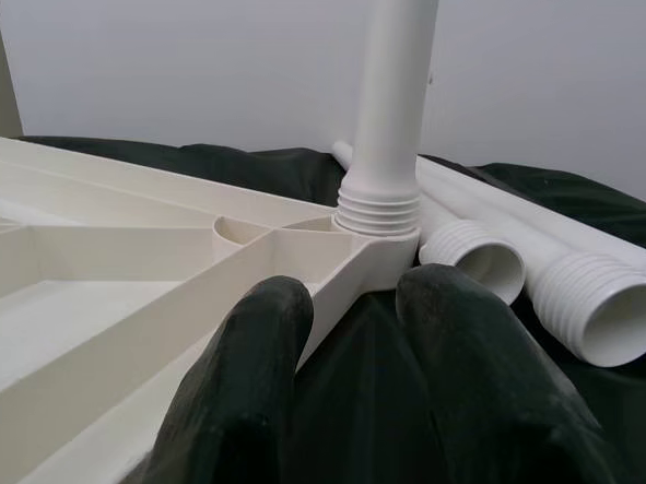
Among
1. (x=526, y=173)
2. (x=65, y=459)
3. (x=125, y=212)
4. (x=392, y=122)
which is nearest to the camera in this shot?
(x=65, y=459)

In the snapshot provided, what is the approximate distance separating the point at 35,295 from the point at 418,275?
22.5cm

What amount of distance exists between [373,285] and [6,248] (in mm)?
201

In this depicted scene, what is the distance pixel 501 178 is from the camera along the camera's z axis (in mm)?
543

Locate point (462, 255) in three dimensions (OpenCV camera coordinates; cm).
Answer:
(7.8, 0.7, 24.6)

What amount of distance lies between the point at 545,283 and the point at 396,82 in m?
0.129

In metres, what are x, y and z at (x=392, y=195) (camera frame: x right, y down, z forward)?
(0.040, -0.026, 0.249)

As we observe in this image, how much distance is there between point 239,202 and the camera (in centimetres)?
30.2

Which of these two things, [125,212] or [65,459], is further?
[125,212]

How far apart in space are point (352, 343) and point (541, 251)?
116mm

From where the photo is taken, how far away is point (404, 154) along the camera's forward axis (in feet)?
0.820

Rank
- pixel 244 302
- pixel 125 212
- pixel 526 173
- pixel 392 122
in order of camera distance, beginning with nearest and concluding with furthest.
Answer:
pixel 244 302 → pixel 392 122 → pixel 125 212 → pixel 526 173

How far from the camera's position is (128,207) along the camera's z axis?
31.3cm

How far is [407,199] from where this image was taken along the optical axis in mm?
257

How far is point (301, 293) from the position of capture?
0.087 meters

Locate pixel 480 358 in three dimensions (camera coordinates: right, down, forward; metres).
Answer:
(0.023, 0.017, 0.065)

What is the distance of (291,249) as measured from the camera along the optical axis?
25.5cm

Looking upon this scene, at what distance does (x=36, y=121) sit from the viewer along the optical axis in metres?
0.586

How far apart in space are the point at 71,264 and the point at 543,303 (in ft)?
0.849

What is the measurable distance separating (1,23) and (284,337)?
0.691m

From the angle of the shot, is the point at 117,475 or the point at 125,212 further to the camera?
the point at 125,212

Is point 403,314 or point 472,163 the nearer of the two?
point 403,314

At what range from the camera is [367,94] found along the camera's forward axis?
0.235 m
